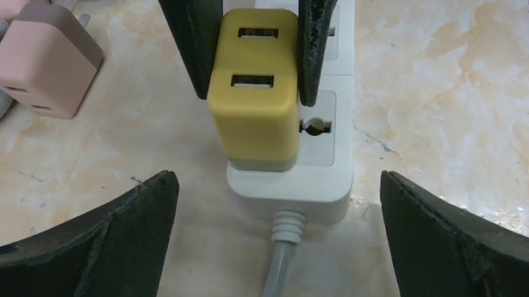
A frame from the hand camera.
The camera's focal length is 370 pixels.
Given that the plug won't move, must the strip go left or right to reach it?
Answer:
Left.
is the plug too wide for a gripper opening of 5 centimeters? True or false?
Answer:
False.
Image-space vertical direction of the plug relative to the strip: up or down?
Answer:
Up.
